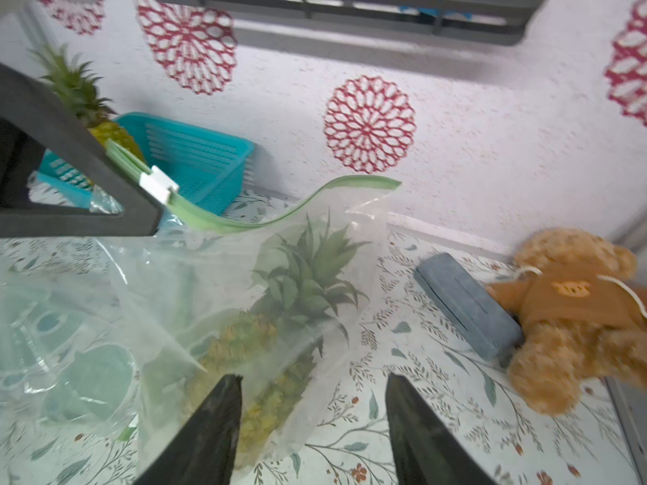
How far does the camera sit from the spot at pixel column 422, row 262?
0.482 m
How far does the camera sit from the spot at pixel column 168, row 54?
0.532 m
How far does the camera sit from the spot at pixel column 247, row 53?
0.488 m
How far does the camera sit from the spot at pixel column 443, row 263?
0.482 m
How far does the camera sit from the spot at pixel column 451, row 85?
0.427 m
How far does the camera sit from the spot at pixel column 533, row 179?
0.481 m
